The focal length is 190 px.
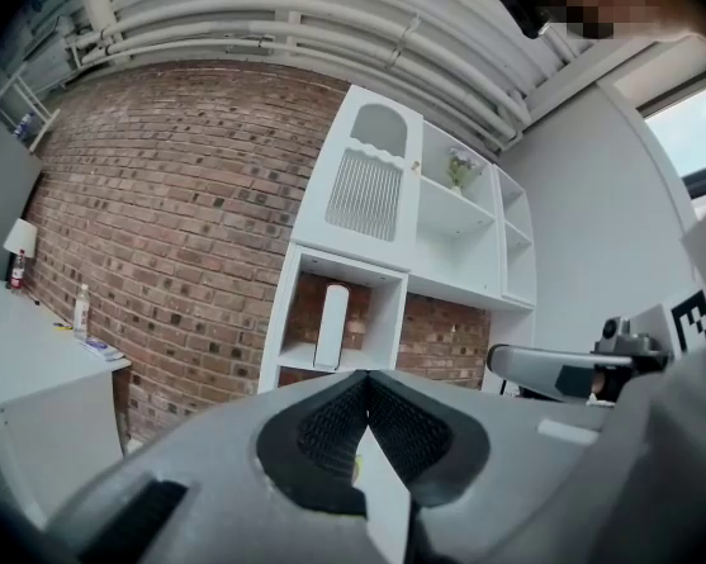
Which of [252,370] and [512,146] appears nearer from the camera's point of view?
[252,370]

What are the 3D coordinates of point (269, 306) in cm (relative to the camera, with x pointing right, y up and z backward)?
(-30.8, -8.9, -67.7)

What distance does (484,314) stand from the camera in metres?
0.93

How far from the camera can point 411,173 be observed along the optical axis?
1.680 feet

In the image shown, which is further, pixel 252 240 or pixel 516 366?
pixel 252 240

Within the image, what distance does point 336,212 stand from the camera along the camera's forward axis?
1.455 feet

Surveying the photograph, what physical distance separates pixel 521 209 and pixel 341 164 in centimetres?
97.1

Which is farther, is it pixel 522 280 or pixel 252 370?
pixel 522 280

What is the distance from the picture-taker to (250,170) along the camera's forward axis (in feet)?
2.32

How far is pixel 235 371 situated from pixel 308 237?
1.898ft

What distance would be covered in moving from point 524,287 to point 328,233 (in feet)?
2.97

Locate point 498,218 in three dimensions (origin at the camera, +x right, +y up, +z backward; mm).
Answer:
(590, 258, -630)

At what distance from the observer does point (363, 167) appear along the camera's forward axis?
1.578 ft

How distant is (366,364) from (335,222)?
370 mm

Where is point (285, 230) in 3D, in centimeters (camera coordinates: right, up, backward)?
(-26.7, 20.5, -72.5)

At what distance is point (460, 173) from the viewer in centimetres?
66.1

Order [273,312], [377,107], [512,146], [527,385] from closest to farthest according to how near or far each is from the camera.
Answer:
[527,385], [273,312], [377,107], [512,146]

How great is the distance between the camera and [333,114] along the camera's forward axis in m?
0.85

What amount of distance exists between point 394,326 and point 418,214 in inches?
20.22

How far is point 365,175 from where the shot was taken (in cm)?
47.9

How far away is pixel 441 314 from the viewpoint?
33.32 inches

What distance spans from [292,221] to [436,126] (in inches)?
51.57

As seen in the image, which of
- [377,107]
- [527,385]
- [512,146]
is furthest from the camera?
[512,146]
